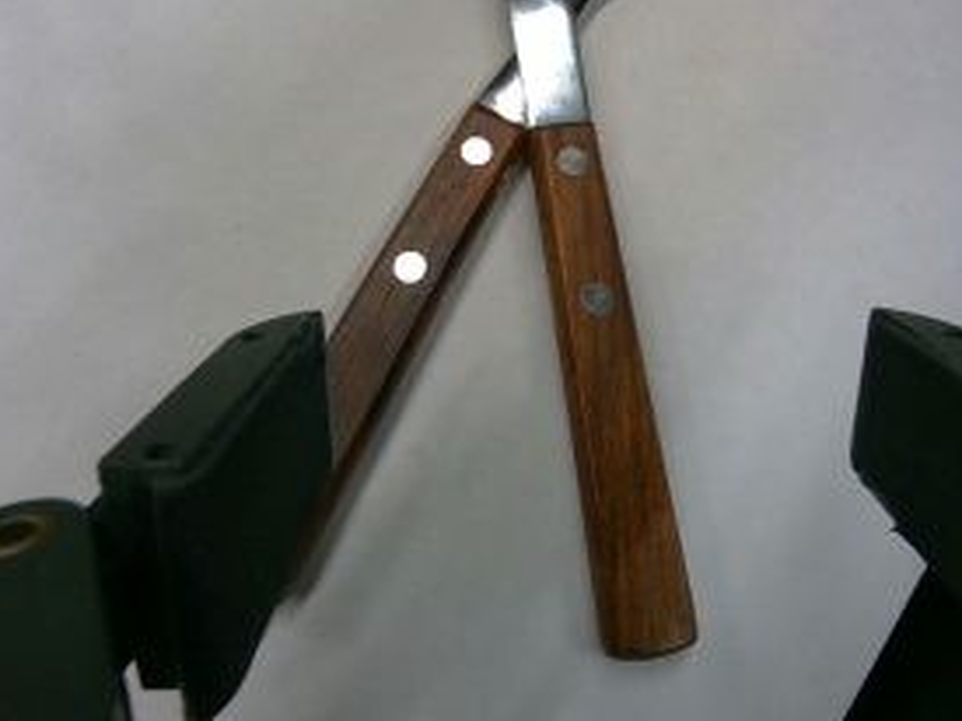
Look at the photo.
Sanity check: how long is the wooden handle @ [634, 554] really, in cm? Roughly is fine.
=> Around 10 centimetres.
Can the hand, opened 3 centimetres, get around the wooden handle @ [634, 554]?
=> Yes.
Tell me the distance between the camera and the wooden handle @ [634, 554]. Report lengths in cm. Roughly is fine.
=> Around 13 centimetres.
